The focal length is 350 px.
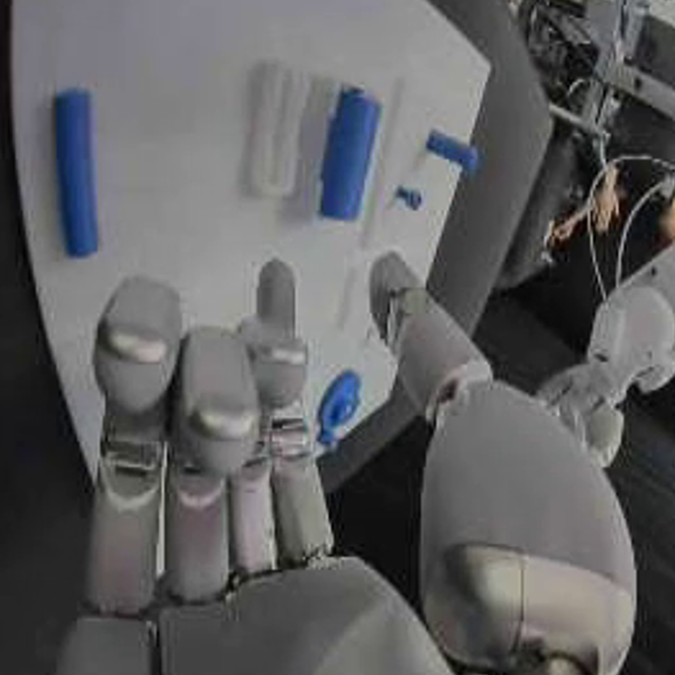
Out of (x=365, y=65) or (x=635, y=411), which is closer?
(x=365, y=65)

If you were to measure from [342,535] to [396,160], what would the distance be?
81.1 cm

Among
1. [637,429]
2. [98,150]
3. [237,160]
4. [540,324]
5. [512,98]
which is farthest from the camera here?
[540,324]

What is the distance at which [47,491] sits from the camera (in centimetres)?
15.3

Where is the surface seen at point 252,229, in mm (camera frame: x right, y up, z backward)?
(-49, 50, -192)

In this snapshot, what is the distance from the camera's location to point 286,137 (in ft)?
0.582

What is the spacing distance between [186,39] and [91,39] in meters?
0.040

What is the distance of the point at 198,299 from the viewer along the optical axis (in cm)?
18.2

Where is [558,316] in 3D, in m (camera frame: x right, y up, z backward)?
(1.899, 0.162, -2.613)

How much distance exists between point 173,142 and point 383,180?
0.539ft

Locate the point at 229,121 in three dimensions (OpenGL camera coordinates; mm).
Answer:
(-52, 85, -152)

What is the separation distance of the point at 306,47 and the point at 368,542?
0.905 m

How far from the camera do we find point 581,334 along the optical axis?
250.9 cm

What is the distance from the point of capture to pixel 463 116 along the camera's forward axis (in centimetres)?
31.1

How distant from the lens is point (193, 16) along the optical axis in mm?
116

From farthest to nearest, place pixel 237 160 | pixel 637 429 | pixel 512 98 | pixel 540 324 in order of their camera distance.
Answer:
pixel 540 324 → pixel 637 429 → pixel 512 98 → pixel 237 160

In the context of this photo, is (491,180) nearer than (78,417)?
No

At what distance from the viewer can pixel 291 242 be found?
21.9 cm

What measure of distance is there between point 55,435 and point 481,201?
518 mm

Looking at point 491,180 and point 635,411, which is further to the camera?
point 635,411

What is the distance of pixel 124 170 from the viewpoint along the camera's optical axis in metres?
0.126

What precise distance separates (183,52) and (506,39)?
14.18 inches

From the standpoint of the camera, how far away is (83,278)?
13.0 cm
